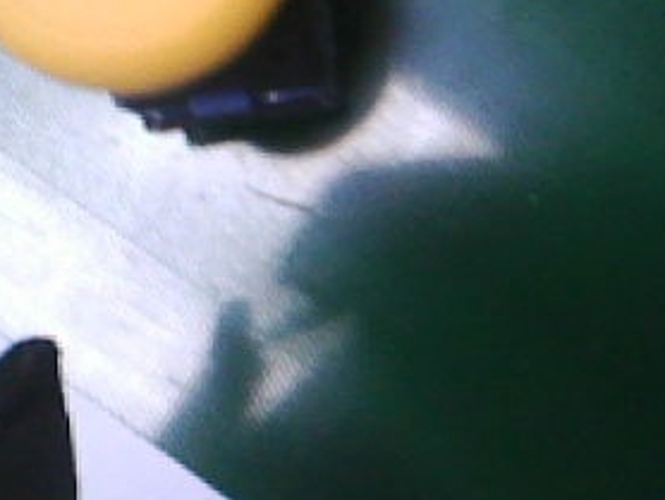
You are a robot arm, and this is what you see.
For pixel [245, 15] versus pixel [424, 108], the deeper object is pixel [424, 108].
Pixel [249, 135] appears at a camera distance of 0.190 m.
The direct distance between pixel [424, 108] and pixel [436, 25] works out to 0.014 m.
The depth of pixel [436, 25] is 0.187 m.
The estimated depth of pixel [391, 386] from the camera is 0.190 m.
Seen from the camera, pixel [534, 369] lies at a depth of 0.188 m.
The distance separating pixel [635, 149] and pixel [249, 135] is roughly 0.062 m.
